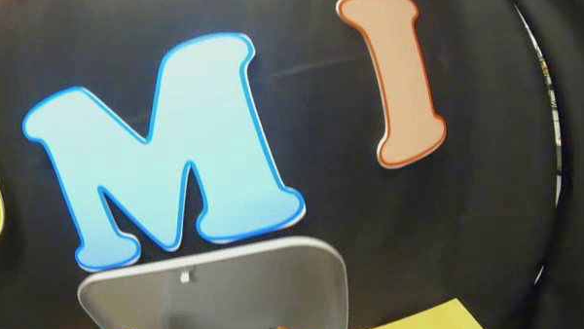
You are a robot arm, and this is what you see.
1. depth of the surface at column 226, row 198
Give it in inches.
around 15.0 in
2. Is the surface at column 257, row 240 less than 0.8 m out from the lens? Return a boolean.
true
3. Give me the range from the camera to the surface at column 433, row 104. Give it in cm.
around 44.6 cm
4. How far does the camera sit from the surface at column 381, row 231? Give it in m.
around 0.483 m
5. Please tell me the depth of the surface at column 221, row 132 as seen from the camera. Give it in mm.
around 370 mm
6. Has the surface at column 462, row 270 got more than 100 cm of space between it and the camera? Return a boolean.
false
